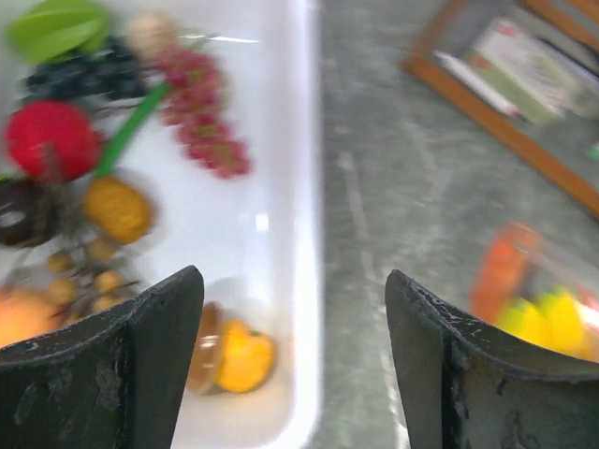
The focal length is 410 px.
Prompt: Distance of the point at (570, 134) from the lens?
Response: 46.7 cm.

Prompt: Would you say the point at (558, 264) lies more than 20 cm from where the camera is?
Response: Yes.

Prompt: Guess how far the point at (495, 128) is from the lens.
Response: 43.9 cm.

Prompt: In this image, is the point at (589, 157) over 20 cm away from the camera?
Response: Yes.

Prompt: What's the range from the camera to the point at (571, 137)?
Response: 46.6 cm.

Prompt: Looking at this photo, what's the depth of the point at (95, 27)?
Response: 39.6 cm.

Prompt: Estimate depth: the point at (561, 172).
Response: 43.7 cm.

